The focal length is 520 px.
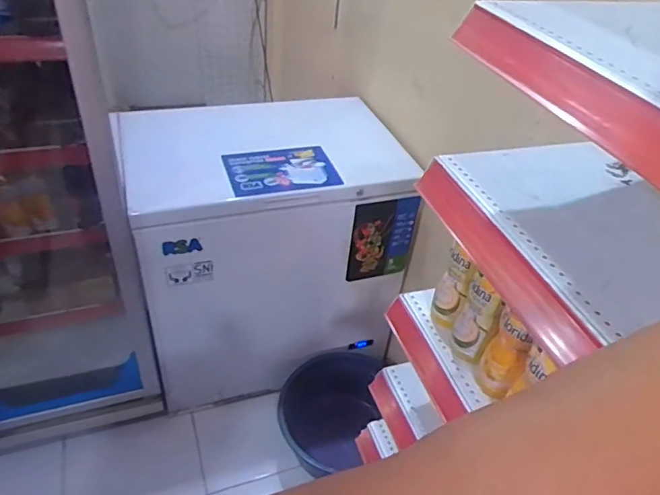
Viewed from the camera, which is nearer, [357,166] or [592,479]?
[592,479]

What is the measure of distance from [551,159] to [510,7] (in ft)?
0.72

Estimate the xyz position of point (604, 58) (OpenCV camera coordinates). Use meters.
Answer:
(0.221, -0.152, 0.416)

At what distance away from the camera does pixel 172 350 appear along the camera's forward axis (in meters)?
1.61

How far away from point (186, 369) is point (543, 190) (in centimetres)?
137.6

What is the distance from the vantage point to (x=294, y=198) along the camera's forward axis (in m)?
1.40

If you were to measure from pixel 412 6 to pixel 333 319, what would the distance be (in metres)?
0.99

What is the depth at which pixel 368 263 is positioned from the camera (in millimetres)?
1629

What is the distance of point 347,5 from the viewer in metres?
1.78

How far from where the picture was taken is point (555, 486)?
0.17m

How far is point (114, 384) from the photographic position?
5.221ft

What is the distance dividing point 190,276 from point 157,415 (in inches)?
23.62

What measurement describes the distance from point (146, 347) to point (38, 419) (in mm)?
360

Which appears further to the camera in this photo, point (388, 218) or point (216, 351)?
point (216, 351)

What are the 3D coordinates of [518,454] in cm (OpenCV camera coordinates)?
(6.2, 6.9, 17.1)

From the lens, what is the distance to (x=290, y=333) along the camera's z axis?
5.742 feet

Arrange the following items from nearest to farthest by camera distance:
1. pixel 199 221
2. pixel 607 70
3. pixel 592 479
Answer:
pixel 592 479 → pixel 607 70 → pixel 199 221

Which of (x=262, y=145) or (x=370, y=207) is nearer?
(x=370, y=207)

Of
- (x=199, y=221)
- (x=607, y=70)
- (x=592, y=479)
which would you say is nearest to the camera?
(x=592, y=479)

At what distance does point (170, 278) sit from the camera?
1.42 meters

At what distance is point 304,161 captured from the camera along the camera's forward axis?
1483 millimetres

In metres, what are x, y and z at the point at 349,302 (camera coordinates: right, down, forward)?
(0.065, 0.188, 1.750)

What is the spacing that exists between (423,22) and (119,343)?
1.28m
